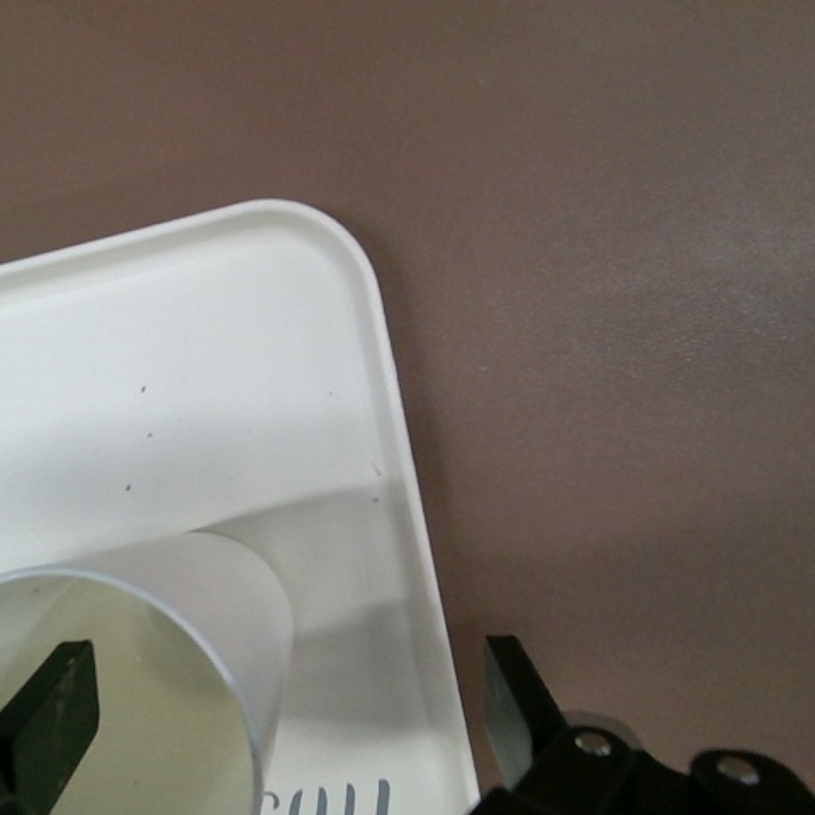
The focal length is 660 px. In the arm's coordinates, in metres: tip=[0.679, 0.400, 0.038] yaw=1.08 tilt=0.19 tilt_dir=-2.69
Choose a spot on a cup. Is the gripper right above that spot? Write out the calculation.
Cup: at (184, 615)
Where the gripper would land: (290, 649)
Offset right in the image: about -0.014 m
Offset up in the image: about 0.020 m
Image right, in the arm's axes = (cos(yaw), sin(yaw)) = (cos(1.08), sin(1.08)) = (0.471, 0.882)
Image up, in the arm's axes = (-sin(yaw), cos(yaw)) = (-0.882, 0.471)
Move = offset right * image right + offset up * image up = -0.014 * (0.471, 0.882) + 0.020 * (-0.882, 0.471) = (-0.024, -0.003) m
New position = tip + move = (0.679, 0.400) + (-0.024, -0.003) = (0.655, 0.397) m
Length of the move = sqrt((-0.024)^2 + (-0.003)^2) = 0.024 m
Lined up (within 0.02 m)? 0.024 >= 0.02, so no
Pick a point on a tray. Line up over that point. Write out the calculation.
Tray: at (184, 374)
Where the gripper would land: (290, 649)
Offset right in the image: about -0.040 m
Offset up in the image: about 0.071 m
Image right, in the arm's axes = (cos(yaw), sin(yaw)) = (cos(1.08), sin(1.08)) = (0.471, 0.882)
Image up, in the arm's axes = (-sin(yaw), cos(yaw)) = (-0.882, 0.471)
Move = offset right * image right + offset up * image up = -0.040 * (0.471, 0.882) + 0.071 * (-0.882, 0.471) = (-0.081, -0.002) m
New position = tip + move = (0.679, 0.400) + (-0.081, -0.002) = (0.598, 0.398) m
Length of the move = sqrt((-0.081)^2 + (-0.002)^2) = 0.081 m
Lined up to begin with (within 0.02 m)? 0.081 >= 0.02, so no
